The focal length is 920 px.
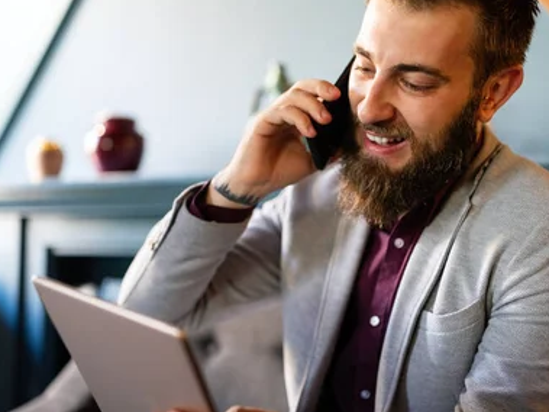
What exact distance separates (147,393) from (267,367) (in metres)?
1.05

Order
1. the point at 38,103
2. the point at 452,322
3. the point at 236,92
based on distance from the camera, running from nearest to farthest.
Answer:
the point at 452,322
the point at 236,92
the point at 38,103

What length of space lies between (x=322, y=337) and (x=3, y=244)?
1.70 m

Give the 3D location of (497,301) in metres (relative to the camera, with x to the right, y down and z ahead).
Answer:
(0.31, 0.13, 1.28)

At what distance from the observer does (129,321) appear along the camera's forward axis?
0.90 m

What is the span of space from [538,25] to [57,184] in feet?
4.31

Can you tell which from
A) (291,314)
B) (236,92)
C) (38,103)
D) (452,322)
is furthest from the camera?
(38,103)

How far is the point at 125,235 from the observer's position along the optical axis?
8.51ft

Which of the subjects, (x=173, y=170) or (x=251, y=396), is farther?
(x=173, y=170)

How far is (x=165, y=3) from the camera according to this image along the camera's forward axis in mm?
2768

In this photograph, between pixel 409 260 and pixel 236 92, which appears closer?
pixel 409 260

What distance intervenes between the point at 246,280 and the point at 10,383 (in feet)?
4.89

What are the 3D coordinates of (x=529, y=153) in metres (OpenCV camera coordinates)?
(0.57, -0.12, 2.08)

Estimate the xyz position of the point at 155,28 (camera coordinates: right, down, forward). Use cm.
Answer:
(-36, -54, 279)

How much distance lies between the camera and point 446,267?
134 centimetres

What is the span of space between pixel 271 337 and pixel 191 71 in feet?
3.24

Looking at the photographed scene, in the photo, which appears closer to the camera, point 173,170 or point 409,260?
point 409,260

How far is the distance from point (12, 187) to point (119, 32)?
609 mm

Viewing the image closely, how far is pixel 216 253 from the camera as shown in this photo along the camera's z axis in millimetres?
1515

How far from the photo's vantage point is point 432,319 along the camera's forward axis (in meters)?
1.32

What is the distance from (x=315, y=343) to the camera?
1.45 meters

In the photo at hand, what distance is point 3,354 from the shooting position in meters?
2.89

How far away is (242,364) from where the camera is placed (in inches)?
80.0
